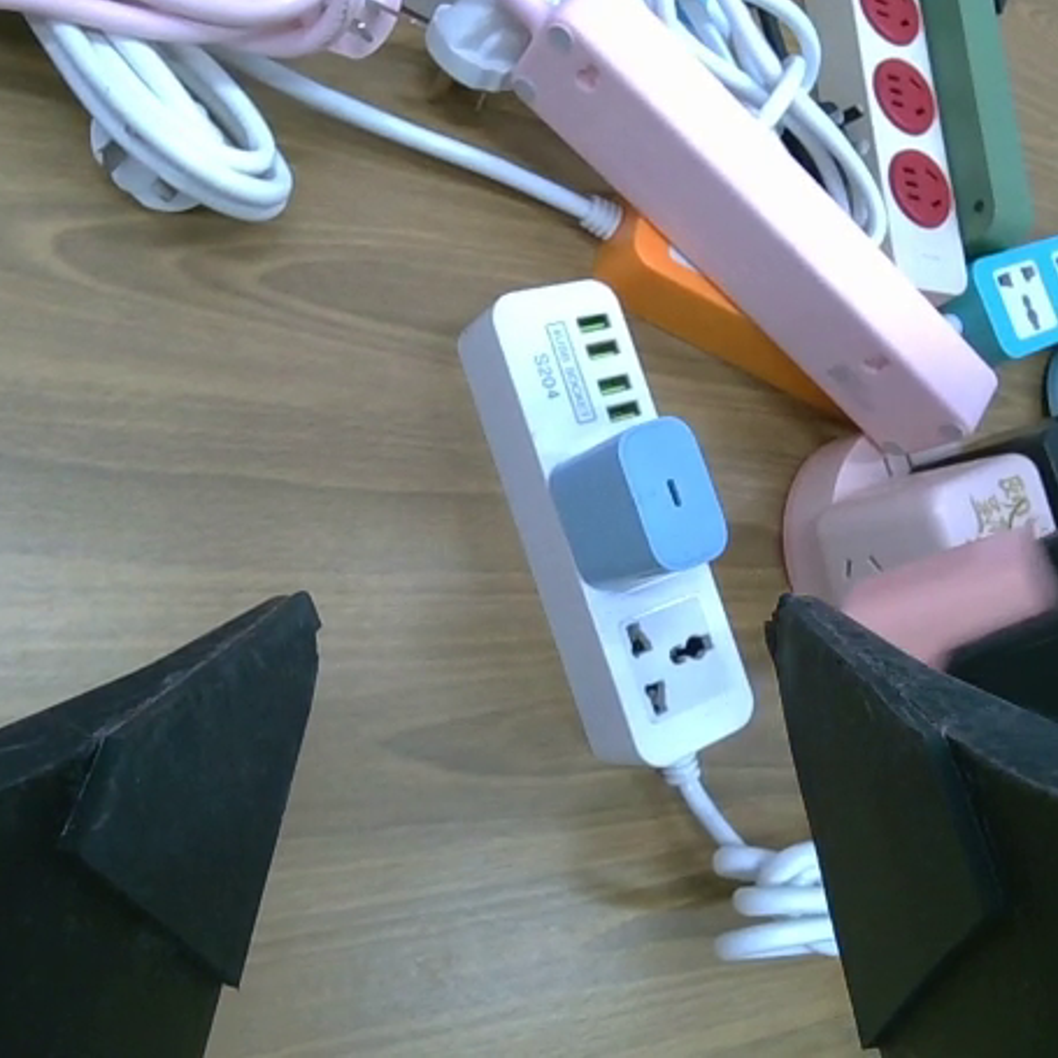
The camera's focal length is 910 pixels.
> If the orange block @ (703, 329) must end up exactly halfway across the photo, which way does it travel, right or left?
Left
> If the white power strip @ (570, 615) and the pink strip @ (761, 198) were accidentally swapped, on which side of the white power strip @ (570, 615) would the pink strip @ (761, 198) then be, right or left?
Left
